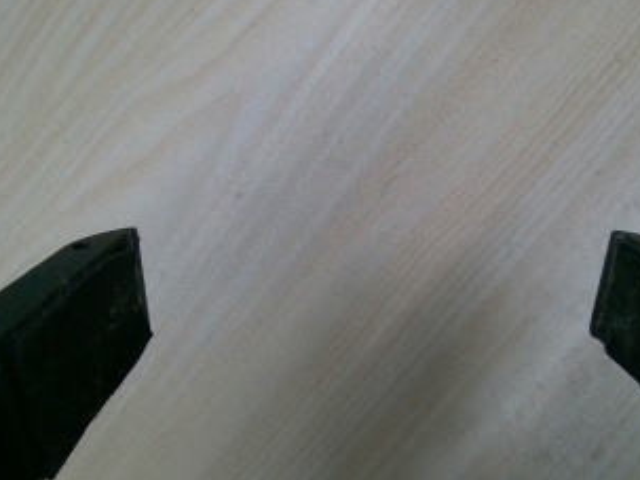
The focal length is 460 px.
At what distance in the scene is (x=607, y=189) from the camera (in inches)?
5.30

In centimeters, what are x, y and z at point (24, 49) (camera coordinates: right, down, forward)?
(-10.7, -6.9, 17.0)

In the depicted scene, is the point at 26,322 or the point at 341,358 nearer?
the point at 26,322

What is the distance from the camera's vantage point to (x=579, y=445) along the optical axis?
130 mm

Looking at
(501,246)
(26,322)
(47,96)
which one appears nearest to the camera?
(26,322)

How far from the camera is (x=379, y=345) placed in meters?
0.141

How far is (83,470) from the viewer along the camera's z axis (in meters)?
0.153

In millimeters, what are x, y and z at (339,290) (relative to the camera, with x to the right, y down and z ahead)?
(6, 16, 145)

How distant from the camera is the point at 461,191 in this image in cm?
14.1

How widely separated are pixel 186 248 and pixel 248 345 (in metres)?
0.038

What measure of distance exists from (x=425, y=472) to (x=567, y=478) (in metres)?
0.041

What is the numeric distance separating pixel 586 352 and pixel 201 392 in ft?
0.392

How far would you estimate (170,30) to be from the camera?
16.2 cm

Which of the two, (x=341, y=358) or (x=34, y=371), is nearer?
(x=34, y=371)

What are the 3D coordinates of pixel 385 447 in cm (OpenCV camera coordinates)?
(2.0, 6.3, 13.8)

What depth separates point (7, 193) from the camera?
0.166m

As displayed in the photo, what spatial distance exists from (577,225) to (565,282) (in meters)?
0.018

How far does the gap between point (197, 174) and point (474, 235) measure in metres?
0.092

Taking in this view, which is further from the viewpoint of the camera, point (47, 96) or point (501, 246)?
point (47, 96)

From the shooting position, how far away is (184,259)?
153 millimetres

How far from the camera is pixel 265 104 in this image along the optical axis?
0.154m

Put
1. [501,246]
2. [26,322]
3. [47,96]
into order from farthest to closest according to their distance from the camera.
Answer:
1. [47,96]
2. [501,246]
3. [26,322]

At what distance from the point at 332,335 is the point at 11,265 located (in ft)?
0.377
